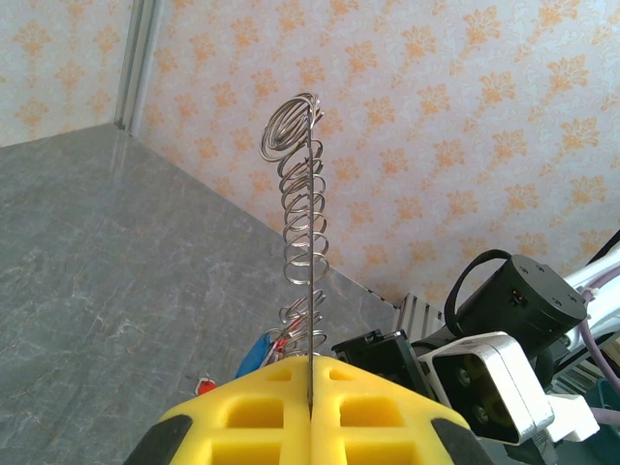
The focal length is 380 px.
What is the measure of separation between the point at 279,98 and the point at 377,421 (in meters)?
0.715

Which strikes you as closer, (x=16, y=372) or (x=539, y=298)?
(x=539, y=298)

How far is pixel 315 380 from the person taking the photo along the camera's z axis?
0.076 m

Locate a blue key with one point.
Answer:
(254, 355)

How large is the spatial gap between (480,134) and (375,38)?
234 millimetres

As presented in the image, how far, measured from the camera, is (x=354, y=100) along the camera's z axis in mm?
676

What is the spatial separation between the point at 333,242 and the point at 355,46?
37.7 centimetres

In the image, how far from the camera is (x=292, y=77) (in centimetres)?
69.7

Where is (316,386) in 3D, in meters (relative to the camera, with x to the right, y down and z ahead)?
(0.002, 0.030, 0.073)

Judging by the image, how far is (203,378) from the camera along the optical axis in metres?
0.463

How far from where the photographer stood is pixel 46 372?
0.394m

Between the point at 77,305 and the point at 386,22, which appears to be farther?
the point at 386,22

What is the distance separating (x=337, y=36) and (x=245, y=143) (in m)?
0.274

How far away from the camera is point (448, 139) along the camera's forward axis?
649 millimetres

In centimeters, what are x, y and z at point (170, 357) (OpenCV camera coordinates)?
(-16.5, 15.3, 46.5)

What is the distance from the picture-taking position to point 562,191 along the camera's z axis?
620mm

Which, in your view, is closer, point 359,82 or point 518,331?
point 518,331

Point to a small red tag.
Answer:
(203, 387)

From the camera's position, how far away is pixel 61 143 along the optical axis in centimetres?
67.9
